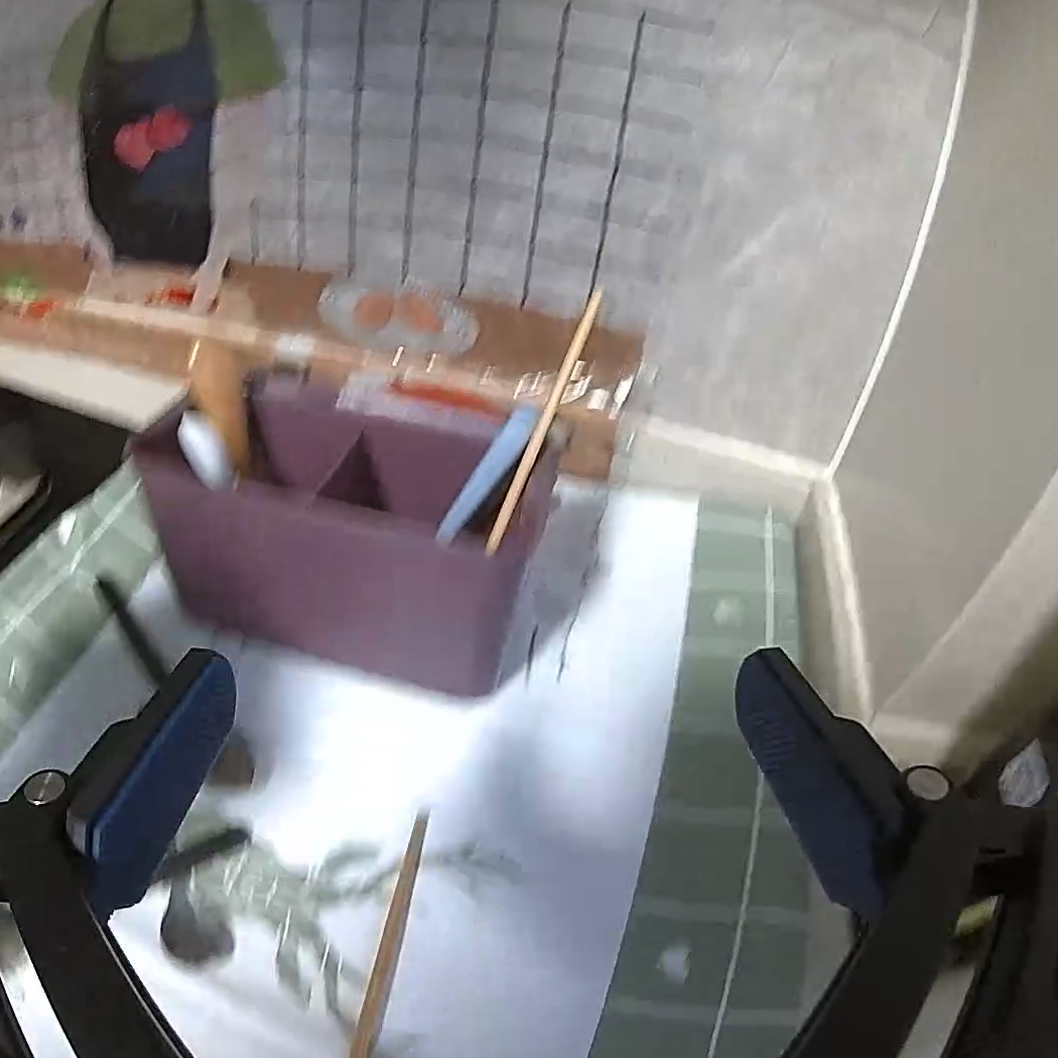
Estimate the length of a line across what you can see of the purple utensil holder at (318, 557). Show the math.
Real size ≈ 12.1 cm
Opposite edges: (293, 648), (358, 413)
Size in pixels = √((358 - 293)² + (648 - 413)²) = 244 px
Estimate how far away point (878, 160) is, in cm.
26.1
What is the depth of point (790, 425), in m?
0.372
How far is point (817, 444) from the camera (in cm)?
37.2
